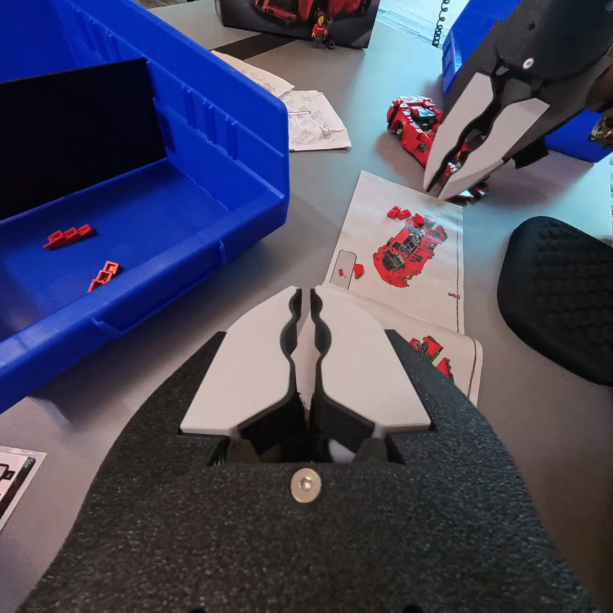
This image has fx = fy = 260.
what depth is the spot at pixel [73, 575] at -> 4.3 cm.
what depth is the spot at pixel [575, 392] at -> 20.9 cm.
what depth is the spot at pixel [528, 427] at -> 18.9 cm.
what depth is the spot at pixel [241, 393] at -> 7.3 cm.
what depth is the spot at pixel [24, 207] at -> 19.5 cm.
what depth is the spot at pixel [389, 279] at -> 23.2 cm.
